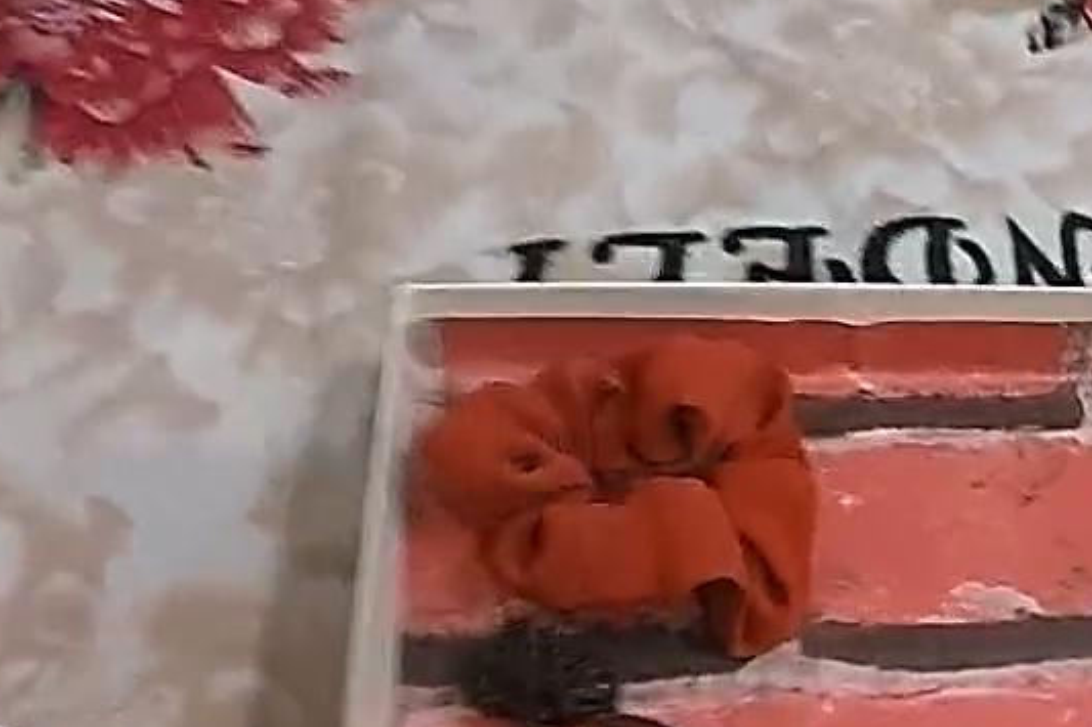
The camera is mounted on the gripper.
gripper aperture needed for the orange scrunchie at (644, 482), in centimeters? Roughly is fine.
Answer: 8
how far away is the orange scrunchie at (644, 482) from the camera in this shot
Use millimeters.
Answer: 302
